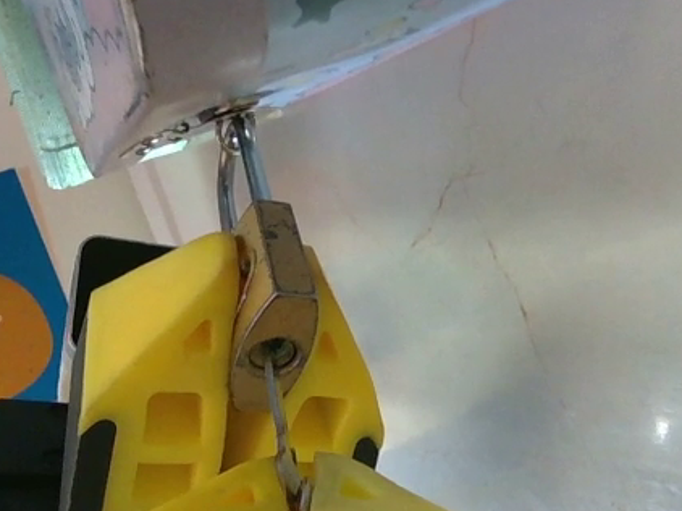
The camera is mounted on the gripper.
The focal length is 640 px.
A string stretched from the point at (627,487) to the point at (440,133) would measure 89 mm.
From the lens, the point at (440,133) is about 155 mm away.
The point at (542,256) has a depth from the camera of 138 mm.
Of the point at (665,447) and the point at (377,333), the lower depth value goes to the point at (665,447).
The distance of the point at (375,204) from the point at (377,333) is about 59 mm.
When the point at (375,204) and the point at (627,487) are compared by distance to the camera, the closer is the point at (627,487).
